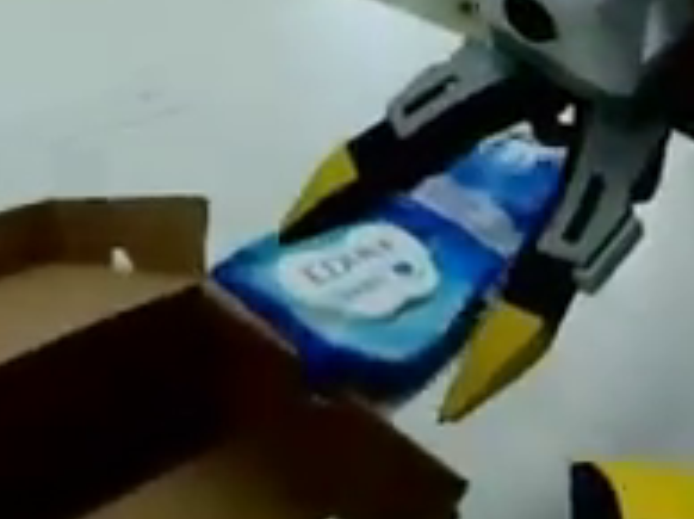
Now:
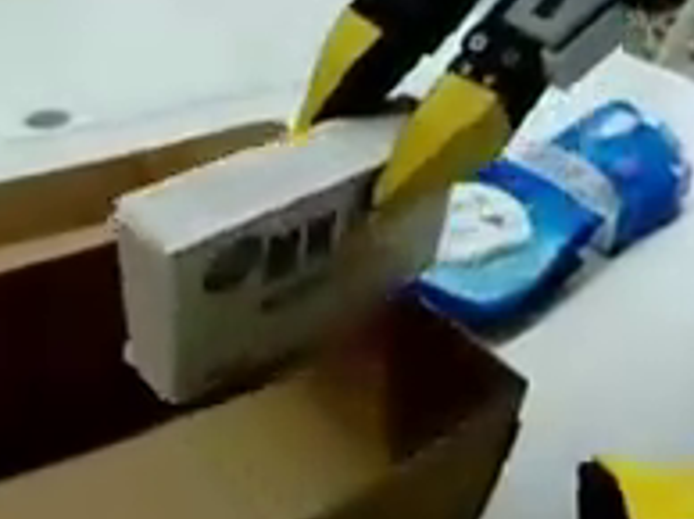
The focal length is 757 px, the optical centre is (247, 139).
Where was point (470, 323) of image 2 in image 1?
[389, 388]
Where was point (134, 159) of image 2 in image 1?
[39, 211]
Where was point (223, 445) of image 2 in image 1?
out of view
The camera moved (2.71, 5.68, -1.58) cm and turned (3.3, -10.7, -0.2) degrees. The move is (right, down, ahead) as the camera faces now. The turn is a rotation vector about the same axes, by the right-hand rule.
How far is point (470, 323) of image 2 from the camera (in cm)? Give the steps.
Match in image 1: (389, 388)
Lens distortion: too large to triangulate
Depth ≈ 38.0 cm
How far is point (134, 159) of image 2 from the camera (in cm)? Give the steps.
Match in image 1: (39, 211)
Lens distortion: too large to triangulate
Depth ≈ 47.6 cm
